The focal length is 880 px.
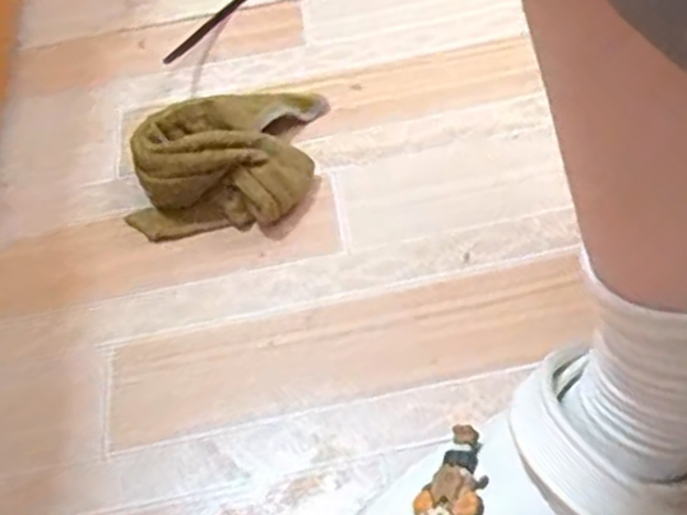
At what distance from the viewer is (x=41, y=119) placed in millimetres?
639

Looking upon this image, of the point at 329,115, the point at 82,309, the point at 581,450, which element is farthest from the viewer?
the point at 329,115

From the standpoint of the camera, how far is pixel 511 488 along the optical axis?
1.181 feet

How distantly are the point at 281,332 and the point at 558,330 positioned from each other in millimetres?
158

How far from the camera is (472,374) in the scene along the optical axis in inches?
18.30

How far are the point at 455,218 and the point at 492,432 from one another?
183 mm

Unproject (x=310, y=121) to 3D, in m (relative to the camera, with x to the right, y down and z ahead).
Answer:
(-0.023, -0.094, 0.611)

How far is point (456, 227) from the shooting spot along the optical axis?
0.532m

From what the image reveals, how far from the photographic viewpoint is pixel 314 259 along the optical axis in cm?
53.3

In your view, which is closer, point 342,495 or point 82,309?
point 342,495

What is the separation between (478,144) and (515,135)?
25mm

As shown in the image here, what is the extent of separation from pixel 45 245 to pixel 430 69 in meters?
0.287

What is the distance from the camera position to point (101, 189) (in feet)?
1.976

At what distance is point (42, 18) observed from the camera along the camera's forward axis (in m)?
0.715

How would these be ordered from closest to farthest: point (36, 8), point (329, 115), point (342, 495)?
point (342, 495), point (329, 115), point (36, 8)

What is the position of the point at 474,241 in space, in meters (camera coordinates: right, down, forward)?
(0.079, -0.010, 0.523)

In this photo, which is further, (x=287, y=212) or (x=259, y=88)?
(x=259, y=88)

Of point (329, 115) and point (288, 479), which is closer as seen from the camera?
point (288, 479)

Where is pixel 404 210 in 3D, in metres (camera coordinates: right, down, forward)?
(0.038, -0.029, 0.548)

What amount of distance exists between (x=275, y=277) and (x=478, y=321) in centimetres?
12.6

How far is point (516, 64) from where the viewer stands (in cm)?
60.9

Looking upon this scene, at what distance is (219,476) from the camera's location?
18.07 inches
